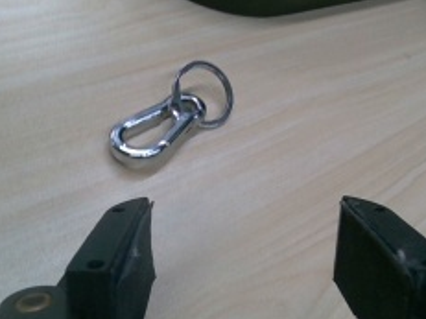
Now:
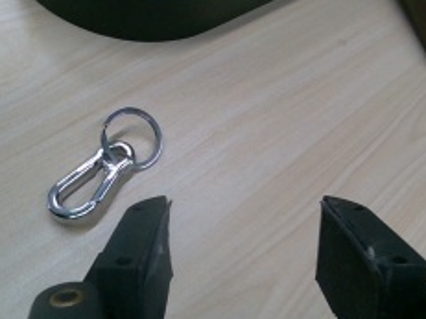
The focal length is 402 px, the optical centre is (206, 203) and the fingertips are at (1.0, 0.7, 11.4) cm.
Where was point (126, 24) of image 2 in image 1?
out of view
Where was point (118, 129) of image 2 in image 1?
[189, 84]
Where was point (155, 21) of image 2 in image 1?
out of view
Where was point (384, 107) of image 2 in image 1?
out of view
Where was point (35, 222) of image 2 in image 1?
[92, 156]
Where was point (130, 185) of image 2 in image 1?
[194, 141]
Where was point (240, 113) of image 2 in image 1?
[309, 97]
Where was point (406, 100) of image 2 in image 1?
out of view
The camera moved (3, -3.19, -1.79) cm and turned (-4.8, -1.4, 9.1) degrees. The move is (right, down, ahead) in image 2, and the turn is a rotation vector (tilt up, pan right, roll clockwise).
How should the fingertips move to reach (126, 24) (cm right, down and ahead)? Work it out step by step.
In image 1: out of view, so can't triangulate
Depth: about 21.8 cm
Right of the camera = (x - centre x) * depth / focal length = (126 - 206) * 21.8 / 402 = -4.3 cm
Down from the camera = (y - centre y) * depth / focal length = (24 - 203) * 21.8 / 402 = -9.7 cm
Offset = (right, down, depth) - fingertips = (-4.3, -9.7, 21.8) - (1.0, 0.7, 11.4) = (-5.3, -10.4, 10.4) cm
Would the fingertips close on that exact spot? no
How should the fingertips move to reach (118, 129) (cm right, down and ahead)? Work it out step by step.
In image 1: (189, 84)
Lens distortion: small
Without the rotation = (189, 84) rotated by (4.8, 1.4, -9.1) degrees = (177, 50)
Disparity in y = 50 - 129 = -79 px
Pixels from centre = 50 - 203 = -153 px
Depth = (focal length * move down - pixels from centre * move ahead) / disparity = (402 * (-3.19) - (-153) * (-1.79)) / (-79) = (-1282.38 - 273.87) / (-79) = -1556.25 / (-79) = 19.7 cm
Right of the camera = (x - centre x) * depth / focal length = (118 - 206) * 19.7 / 402 = -4.3 cm
Down from the camera = (y - centre y) * depth / focal length = (129 - 203) * 19.7 / 402 = -3.6 cm
Offset = (right, down, depth) - fingertips = (-4.3, -3.6, 19.7) - (1.0, 0.7, 11.4) = (-5.3, -4.3, 8.3) cm
Would the fingertips close on that exact spot? no
